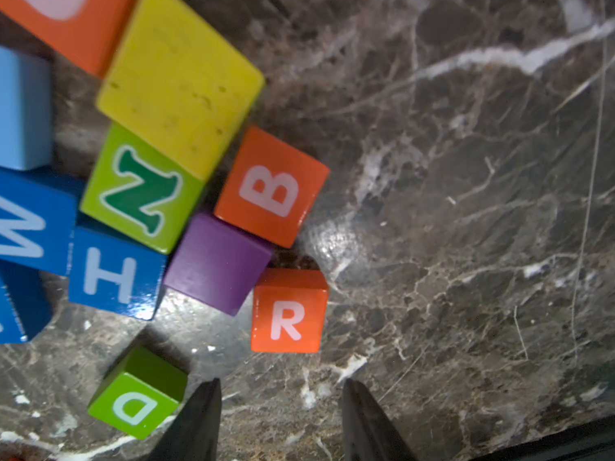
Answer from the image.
Which way the green block located at x=138, y=397 moves to reach the blue cube located at x=23, y=206, left or right in the image: left.
In this shot, the vertical image direction of the green block located at x=138, y=397 with respect to the blue cube located at x=23, y=206 is down.
